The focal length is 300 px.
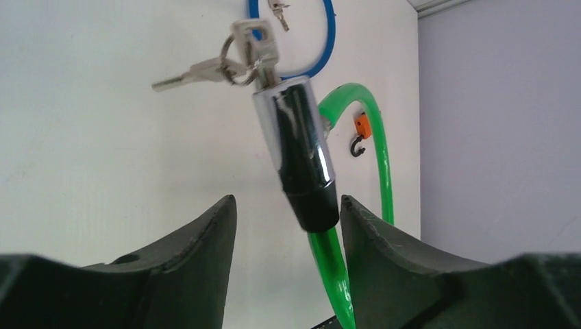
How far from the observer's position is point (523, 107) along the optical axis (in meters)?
0.694

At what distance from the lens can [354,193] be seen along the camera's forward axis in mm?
550

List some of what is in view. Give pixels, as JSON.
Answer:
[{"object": "key", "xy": [257, 44]}]

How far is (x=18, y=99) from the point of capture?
0.706ft

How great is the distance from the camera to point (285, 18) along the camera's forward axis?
1.399 ft

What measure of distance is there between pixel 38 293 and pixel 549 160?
0.876m

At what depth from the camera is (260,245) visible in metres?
0.380

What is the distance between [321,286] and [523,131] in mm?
615

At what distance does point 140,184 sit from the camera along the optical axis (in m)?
0.276

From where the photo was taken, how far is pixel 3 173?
208 millimetres

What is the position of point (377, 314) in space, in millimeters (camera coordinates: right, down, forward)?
(23, 40, 79)

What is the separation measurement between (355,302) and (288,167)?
5.3cm

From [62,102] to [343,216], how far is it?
0.802 ft

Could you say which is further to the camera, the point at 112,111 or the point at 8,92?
the point at 112,111

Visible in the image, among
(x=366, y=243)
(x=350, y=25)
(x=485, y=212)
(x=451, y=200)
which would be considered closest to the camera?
(x=366, y=243)

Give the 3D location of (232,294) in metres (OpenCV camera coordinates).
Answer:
(-0.070, 0.153, 0.348)

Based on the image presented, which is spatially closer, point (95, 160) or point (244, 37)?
point (244, 37)

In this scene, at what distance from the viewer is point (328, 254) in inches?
4.91
